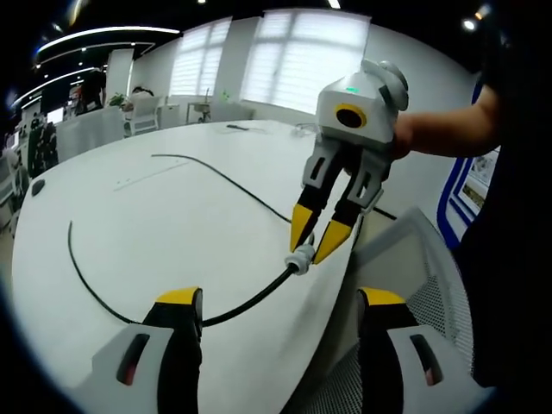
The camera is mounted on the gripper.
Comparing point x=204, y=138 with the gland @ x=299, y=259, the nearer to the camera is the gland @ x=299, y=259.
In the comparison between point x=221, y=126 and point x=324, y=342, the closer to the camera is point x=324, y=342.
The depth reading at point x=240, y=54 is 2.30 metres.
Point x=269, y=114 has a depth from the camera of 2.54 metres.
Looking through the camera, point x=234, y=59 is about 2.38 metres away.
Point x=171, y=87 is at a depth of 3.31 metres.
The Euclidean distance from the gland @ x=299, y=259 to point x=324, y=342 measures 0.16 metres.
